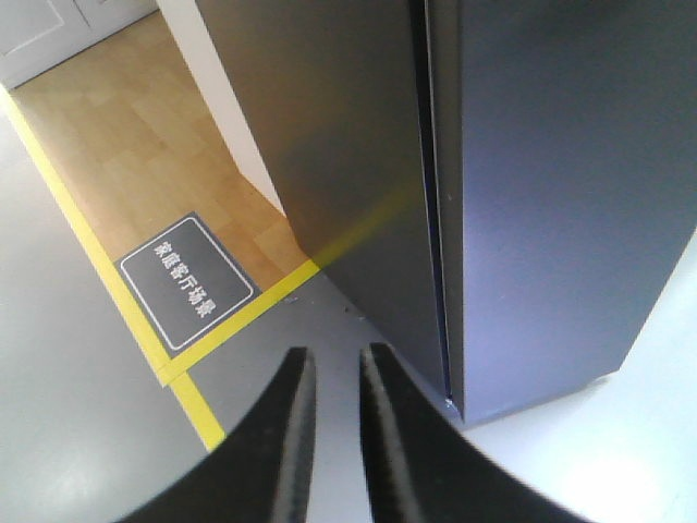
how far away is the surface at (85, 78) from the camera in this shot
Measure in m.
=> 2.34 m
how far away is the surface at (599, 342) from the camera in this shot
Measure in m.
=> 1.03 m
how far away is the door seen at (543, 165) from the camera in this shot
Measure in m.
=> 0.60 m
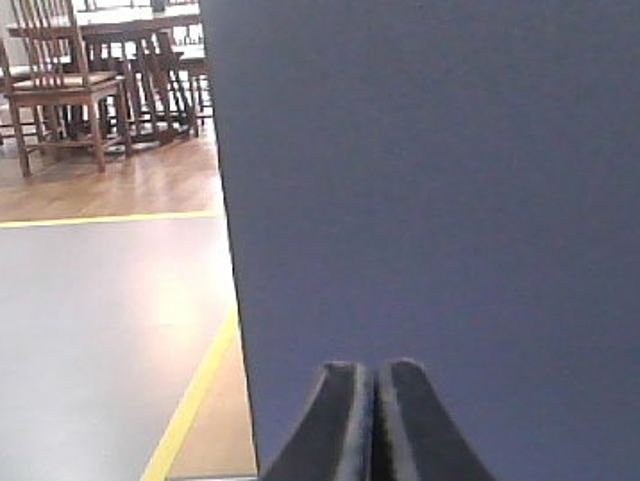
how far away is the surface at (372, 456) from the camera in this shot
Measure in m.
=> 0.10 m
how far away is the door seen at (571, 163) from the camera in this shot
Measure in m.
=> 0.48 m
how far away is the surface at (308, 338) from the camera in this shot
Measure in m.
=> 0.53 m
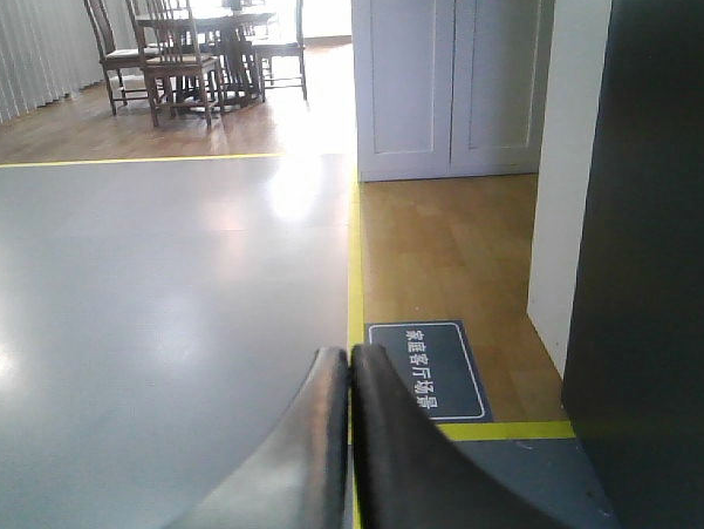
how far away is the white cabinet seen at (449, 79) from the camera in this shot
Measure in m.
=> 2.68 m
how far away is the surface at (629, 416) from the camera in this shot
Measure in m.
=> 1.03 m
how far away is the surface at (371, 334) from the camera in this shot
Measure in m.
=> 1.72 m
